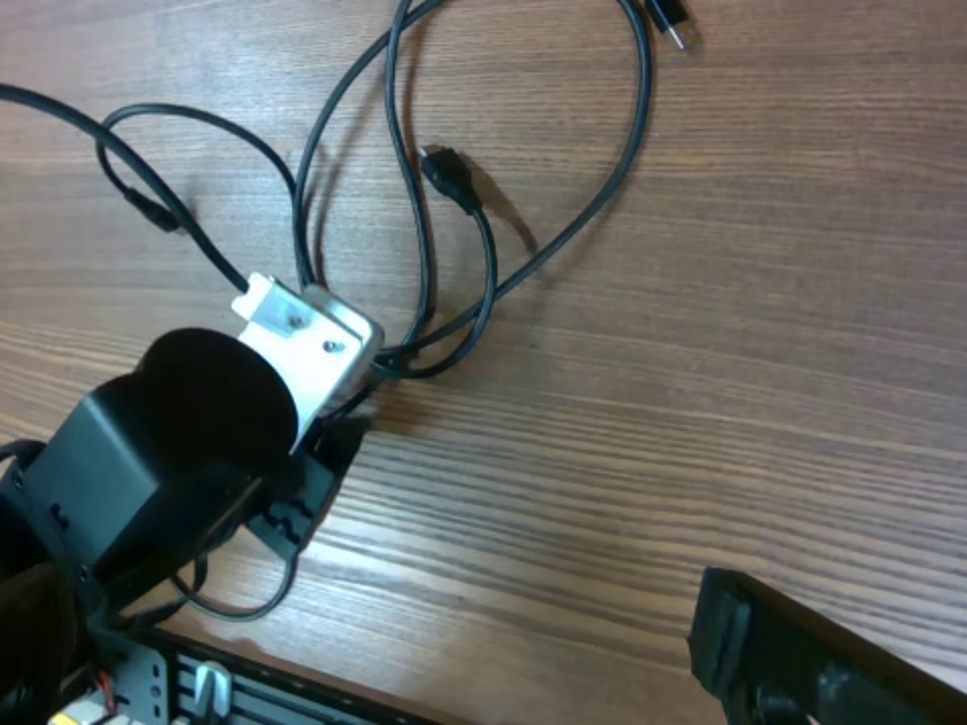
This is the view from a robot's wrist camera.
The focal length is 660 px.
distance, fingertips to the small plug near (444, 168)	11.4 inches
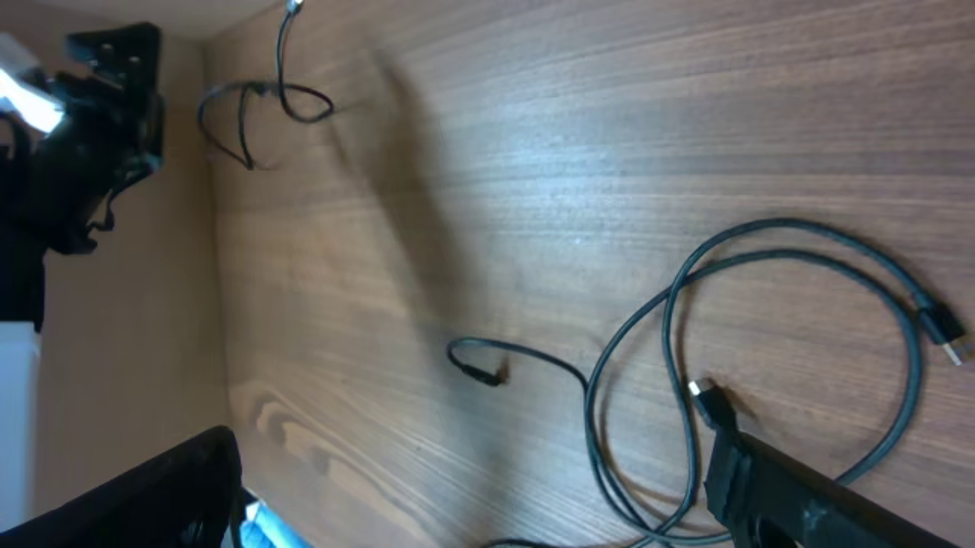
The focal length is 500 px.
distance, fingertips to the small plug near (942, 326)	11.3 inches
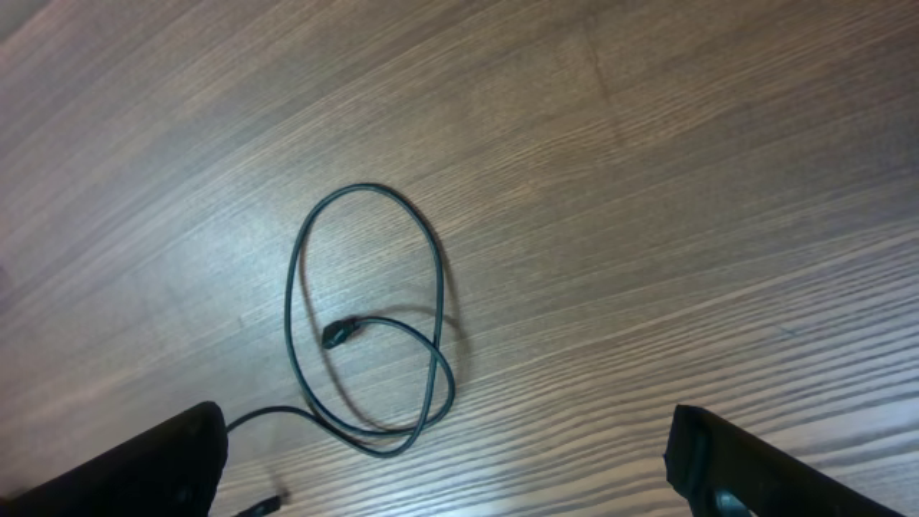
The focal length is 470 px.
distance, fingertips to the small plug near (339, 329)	13.2 inches
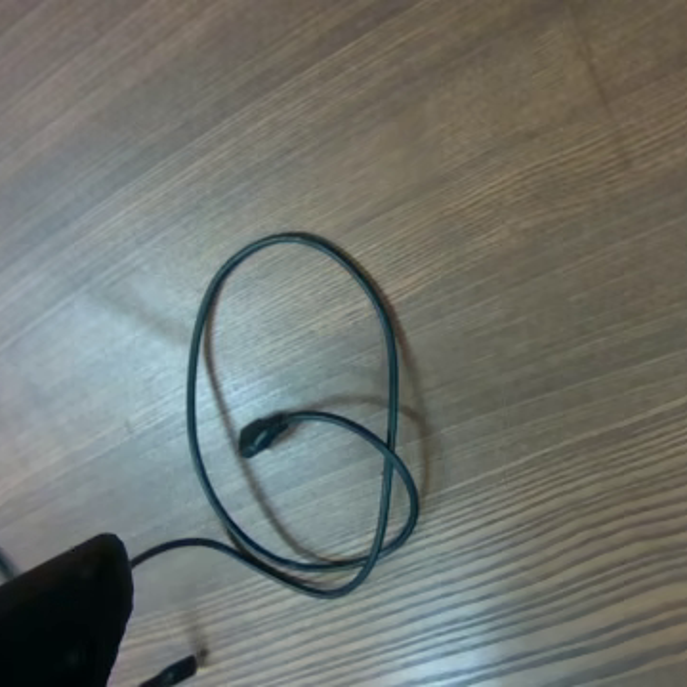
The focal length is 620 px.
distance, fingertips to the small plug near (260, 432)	13.4 inches
